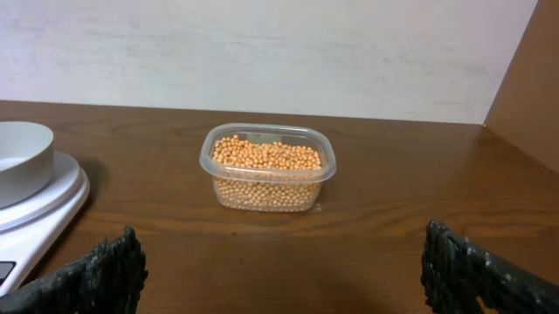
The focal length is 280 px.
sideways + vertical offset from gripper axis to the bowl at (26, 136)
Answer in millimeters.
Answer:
287 millimeters left / 42 millimeters down.
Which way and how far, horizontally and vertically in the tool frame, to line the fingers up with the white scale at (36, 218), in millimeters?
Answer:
239 millimeters left / 101 millimeters down.
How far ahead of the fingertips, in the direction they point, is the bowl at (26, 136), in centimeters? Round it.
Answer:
23 centimeters.
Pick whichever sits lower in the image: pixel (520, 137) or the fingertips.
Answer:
The fingertips.
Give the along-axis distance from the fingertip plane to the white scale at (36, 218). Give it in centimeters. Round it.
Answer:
15 centimeters.
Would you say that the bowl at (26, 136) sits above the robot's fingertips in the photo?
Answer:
Yes.
